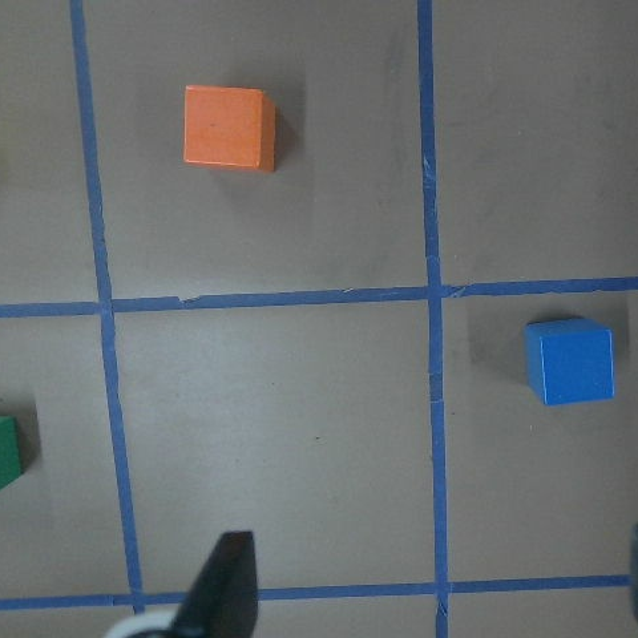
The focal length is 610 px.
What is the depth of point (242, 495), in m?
0.483
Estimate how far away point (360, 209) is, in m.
0.450
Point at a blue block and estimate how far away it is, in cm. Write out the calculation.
Pixel: (569, 352)
Endpoints: (528, 364), (613, 359)
Apparent size = sqrt((613 - 528)^2 + (364 - 359)^2) = 85 px
Real size: about 5.8 cm
Distance from the camera = focal length * real size / apparent size = 610 * 5.8 / 85 = 41.6 cm
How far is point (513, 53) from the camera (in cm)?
43.4
